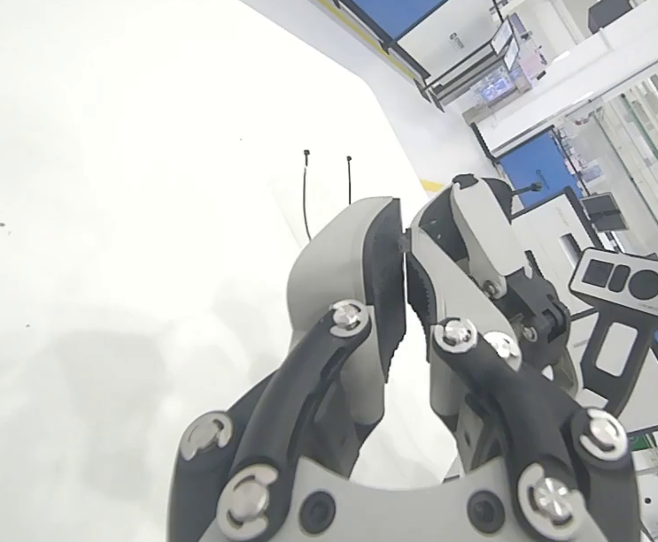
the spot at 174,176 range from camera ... 28.9 cm
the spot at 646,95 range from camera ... 322.4 cm
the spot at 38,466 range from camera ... 19.3 cm
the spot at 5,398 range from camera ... 19.2 cm
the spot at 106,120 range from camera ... 26.4 cm
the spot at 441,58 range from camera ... 233.2 cm
